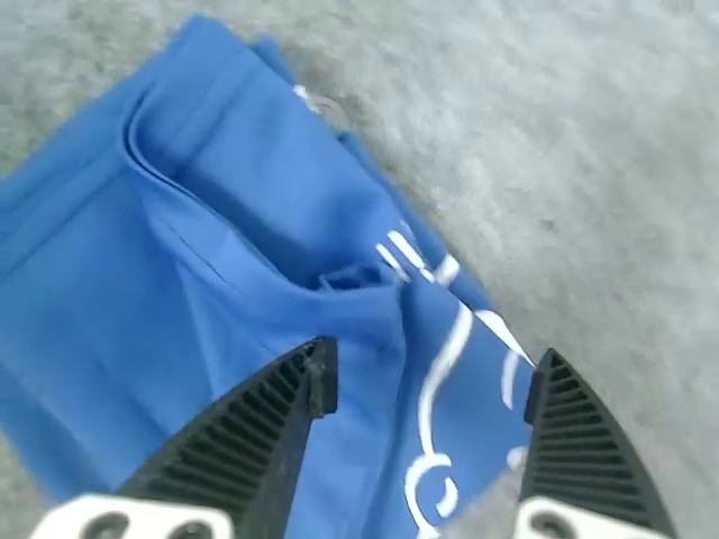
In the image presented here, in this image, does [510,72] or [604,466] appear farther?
[510,72]

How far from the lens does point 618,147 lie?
17.7 centimetres

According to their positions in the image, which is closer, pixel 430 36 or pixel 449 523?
pixel 430 36

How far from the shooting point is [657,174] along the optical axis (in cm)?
18.0

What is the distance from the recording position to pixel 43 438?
6.38 inches

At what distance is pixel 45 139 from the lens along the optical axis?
0.160m

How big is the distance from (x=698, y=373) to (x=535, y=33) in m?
0.139

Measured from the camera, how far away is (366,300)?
0.460 feet

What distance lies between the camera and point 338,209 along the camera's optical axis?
156 millimetres

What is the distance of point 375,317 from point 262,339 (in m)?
0.037

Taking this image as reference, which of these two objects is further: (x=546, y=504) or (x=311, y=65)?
(x=311, y=65)

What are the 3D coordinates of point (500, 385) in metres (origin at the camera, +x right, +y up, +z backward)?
(0.043, -0.038, -0.167)

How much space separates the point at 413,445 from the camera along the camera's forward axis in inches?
6.65

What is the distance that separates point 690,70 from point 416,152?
10.0 centimetres

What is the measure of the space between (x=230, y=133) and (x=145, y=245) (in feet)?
0.147

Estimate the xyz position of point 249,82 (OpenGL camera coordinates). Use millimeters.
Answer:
(-35, 55, -148)

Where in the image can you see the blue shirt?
[226,282]

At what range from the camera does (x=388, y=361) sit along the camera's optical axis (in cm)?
15.3
